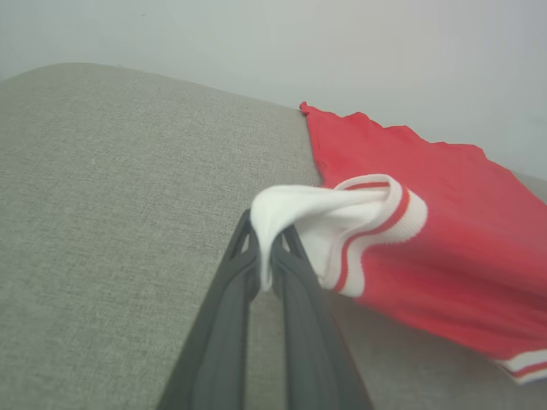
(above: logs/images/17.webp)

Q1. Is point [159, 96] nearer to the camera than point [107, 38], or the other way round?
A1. That would be point [159, 96].

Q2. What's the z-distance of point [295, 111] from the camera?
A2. Estimated at 41.5cm.

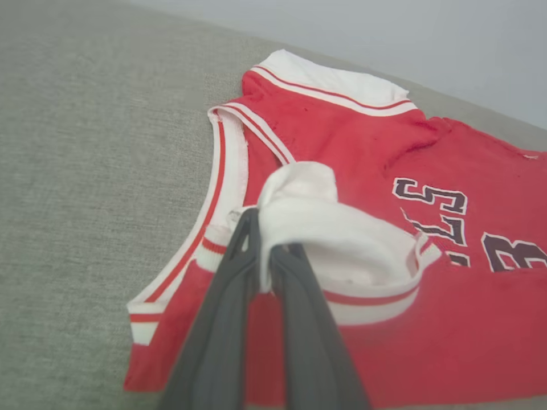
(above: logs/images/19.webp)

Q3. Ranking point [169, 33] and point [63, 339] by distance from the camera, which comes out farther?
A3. Point [169, 33], by depth.

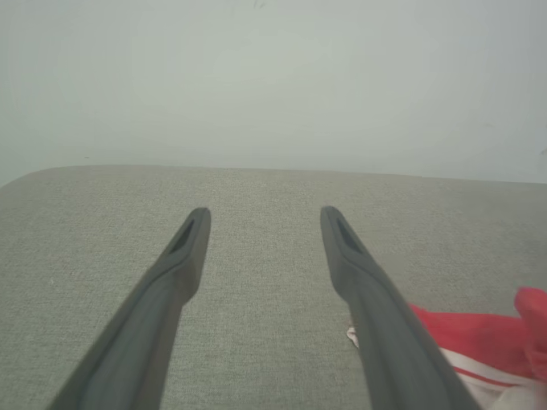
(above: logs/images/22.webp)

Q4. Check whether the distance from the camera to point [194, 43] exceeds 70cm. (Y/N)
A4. N

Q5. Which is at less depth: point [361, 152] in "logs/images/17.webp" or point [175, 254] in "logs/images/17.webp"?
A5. Going with point [175, 254] in "logs/images/17.webp".

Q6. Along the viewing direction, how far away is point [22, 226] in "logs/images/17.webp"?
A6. It's about 17.4cm away.

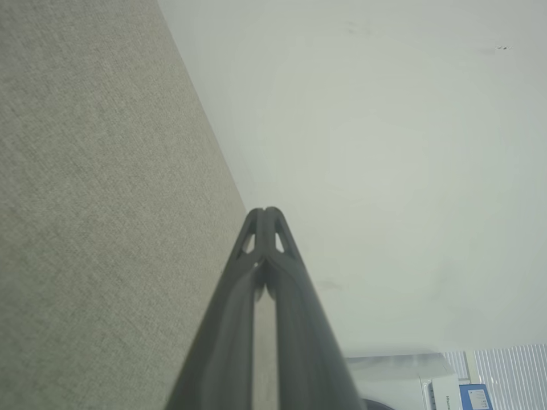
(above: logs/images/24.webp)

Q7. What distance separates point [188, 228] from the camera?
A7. It's roughly 28.3cm from the lens.

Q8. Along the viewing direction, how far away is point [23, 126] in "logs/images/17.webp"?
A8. Estimated at 25.0cm.

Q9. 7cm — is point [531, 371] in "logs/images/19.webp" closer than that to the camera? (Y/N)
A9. N

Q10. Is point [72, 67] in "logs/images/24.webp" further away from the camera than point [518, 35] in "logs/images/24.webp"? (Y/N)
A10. N

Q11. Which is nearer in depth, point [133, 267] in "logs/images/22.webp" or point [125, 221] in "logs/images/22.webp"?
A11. Point [133, 267] in "logs/images/22.webp" is closest.

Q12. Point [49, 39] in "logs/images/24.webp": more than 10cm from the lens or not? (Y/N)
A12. Y

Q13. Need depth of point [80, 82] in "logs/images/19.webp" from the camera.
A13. 19.9cm or so.

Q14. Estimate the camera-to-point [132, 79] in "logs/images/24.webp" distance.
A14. Somewhere near 24.0cm.

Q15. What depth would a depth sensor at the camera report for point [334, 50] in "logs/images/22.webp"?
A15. Looks like 52.8cm.

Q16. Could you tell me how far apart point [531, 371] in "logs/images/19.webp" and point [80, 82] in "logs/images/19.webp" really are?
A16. 36.4cm

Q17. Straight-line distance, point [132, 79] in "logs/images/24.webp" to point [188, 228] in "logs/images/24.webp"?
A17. 14.6cm

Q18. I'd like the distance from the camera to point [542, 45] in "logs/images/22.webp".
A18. I'd estimate 53.5cm.

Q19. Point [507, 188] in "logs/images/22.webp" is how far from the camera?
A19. Close to 47.6cm.

